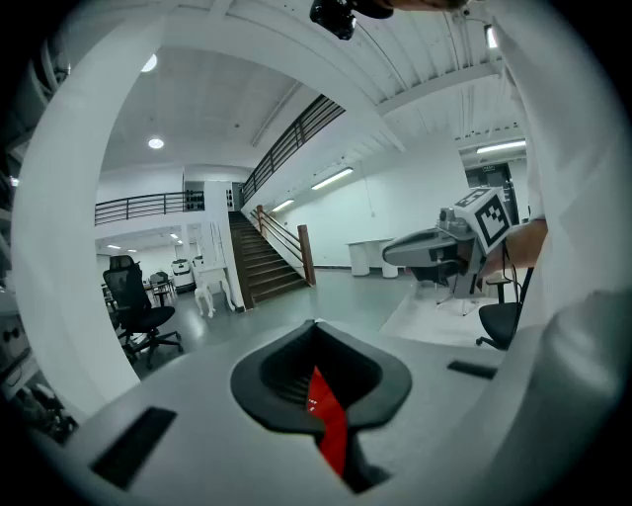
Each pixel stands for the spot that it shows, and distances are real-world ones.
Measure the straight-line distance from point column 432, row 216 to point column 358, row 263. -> approx. 5.7 feet
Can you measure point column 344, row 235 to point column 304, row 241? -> approx. 4.7 feet
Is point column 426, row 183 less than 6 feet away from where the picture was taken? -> no
